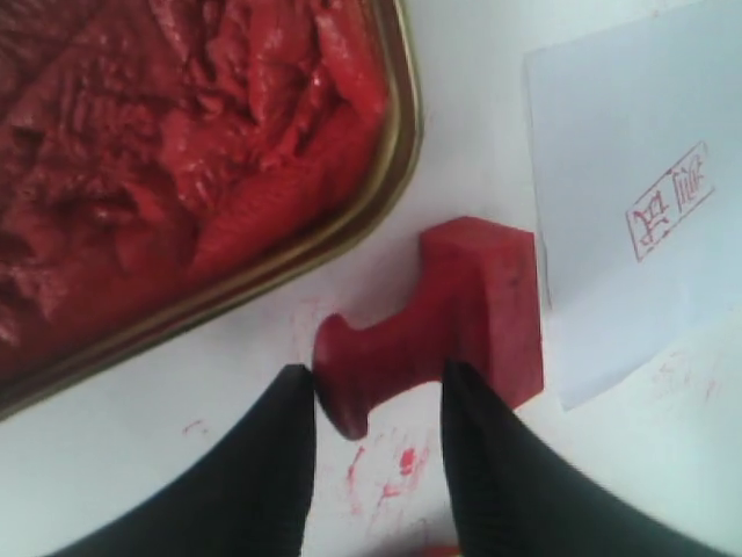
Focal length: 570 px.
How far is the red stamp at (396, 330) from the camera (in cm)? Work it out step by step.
Real size ≈ 5.1 cm
Edge pixels: (314, 347), (538, 302)
Apparent size = sqrt((538 - 314)^2 + (347 - 302)^2) = 228 px
Depth = focal length * real size / apparent size = 570 * 5.1 / 228 = 12.8 cm
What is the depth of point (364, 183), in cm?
11.1
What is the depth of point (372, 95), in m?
0.108
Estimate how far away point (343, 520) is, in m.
0.145
